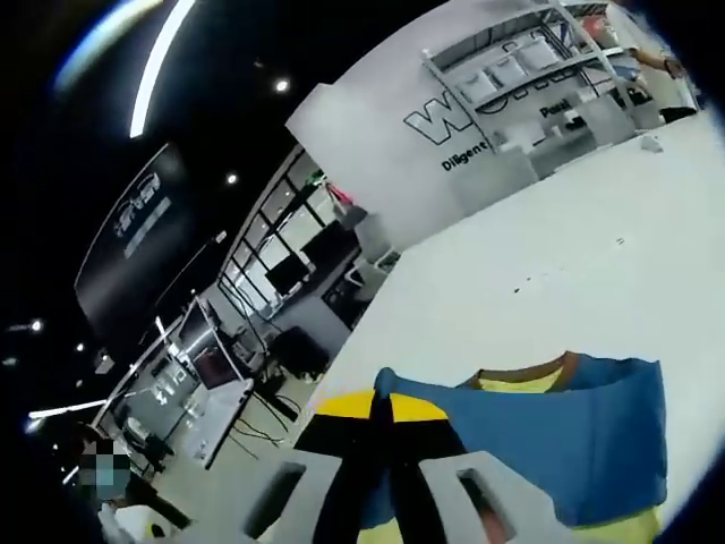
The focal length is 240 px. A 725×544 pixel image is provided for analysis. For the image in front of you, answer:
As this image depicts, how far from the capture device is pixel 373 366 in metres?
0.487

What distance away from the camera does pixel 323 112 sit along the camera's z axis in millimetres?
2190

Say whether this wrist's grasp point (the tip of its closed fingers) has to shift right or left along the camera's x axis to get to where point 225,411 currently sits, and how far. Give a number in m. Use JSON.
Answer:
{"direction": "left", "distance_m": 0.366}

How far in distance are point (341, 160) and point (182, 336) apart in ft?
8.025

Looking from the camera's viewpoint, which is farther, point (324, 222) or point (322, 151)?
point (324, 222)

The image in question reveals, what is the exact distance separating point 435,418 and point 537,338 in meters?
0.269

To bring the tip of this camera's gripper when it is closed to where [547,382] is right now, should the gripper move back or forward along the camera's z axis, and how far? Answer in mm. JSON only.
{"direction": "forward", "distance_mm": 71}

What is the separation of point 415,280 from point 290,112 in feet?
9.851

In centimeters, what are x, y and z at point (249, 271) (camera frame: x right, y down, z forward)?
(-276.7, -25.0, 475.0)

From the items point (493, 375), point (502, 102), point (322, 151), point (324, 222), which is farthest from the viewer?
point (324, 222)

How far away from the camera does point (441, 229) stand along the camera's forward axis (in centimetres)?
257.5

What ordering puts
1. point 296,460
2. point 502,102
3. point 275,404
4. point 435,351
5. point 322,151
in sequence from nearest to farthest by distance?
point 296,460, point 435,351, point 275,404, point 502,102, point 322,151

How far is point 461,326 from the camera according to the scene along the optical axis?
0.408 m

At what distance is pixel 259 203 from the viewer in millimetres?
3707

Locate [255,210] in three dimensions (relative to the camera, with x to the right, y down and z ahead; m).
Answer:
(-2.176, -1.316, 3.807)

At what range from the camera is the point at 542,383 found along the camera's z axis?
0.667ft

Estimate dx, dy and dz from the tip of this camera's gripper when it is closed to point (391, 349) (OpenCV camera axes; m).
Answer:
(0.023, 0.087, 0.369)

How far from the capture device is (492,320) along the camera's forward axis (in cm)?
36.5

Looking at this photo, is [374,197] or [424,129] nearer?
[424,129]

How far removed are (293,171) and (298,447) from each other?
3988 mm

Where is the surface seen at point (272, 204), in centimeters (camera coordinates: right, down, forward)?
(-182.3, -138.4, 379.5)

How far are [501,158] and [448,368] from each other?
1069 mm

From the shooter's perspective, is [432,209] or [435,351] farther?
[432,209]

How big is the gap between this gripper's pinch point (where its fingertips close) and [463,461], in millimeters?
75

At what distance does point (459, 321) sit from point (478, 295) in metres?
0.071

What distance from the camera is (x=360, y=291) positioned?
2275mm

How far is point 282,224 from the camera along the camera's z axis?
12.924 ft
